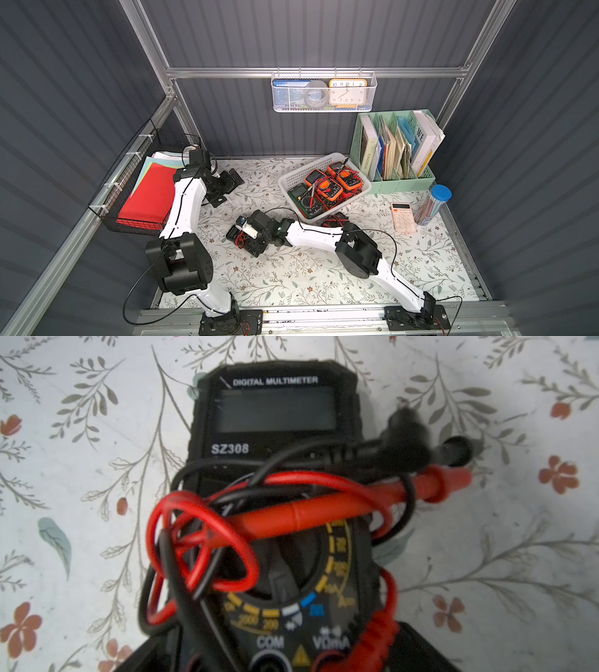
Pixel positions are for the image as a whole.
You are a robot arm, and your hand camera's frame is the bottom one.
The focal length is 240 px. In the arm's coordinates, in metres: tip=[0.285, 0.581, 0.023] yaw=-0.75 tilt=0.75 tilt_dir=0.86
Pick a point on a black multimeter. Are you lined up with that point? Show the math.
Black multimeter: at (271, 407)
Going straight down, the gripper lands at: (290, 636)
Offset right in the picture ≈ -0.007 m
Offset up in the picture ≈ 0.081 m
Picture right, in the arm's axes = (cos(yaw), sin(yaw)) = (cos(-0.75), sin(-0.75)) = (0.732, -0.682)
Picture up, in the arm's axes = (-sin(yaw), cos(yaw)) = (0.682, 0.732)
Move = offset right × picture right + offset up × picture up = -0.007 × (0.732, -0.682) + 0.081 × (0.682, 0.732) = (0.050, 0.064) m
Goal = tip + move = (0.285, 0.581) + (0.050, 0.064) = (0.335, 0.645) m
Distance to move = √(0.050² + 0.064²) = 0.081 m
Lined up (within 0.02 m)? 0.081 ≥ 0.02, so no
